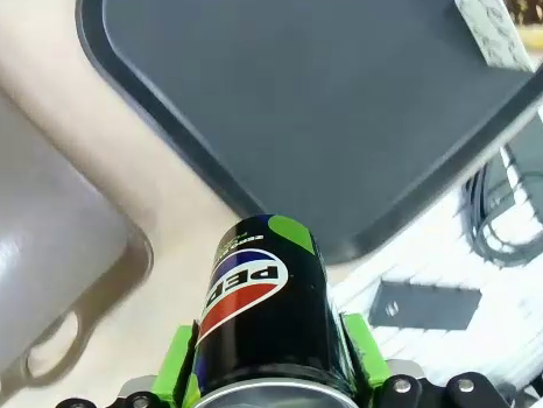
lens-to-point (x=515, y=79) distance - 274 mm.
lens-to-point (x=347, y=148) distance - 281 mm.
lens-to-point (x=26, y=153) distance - 255 mm.
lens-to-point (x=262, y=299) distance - 122 mm.
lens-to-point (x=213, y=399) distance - 91 mm.
